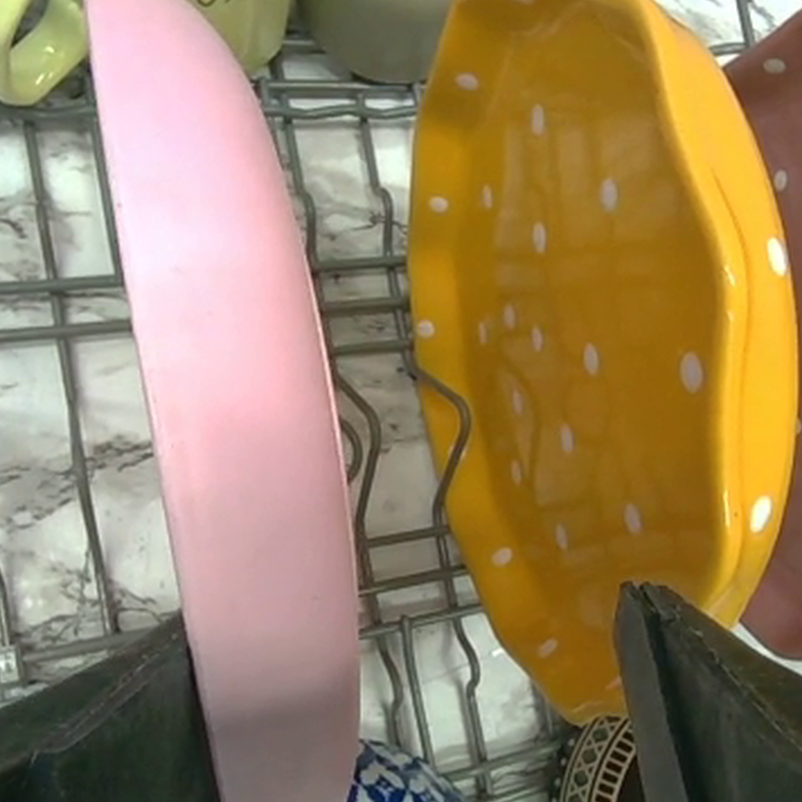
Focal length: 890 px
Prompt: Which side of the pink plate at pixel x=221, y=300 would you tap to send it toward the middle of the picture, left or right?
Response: Left.

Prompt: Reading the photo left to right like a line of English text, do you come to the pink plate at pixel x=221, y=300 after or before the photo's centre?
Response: Before.

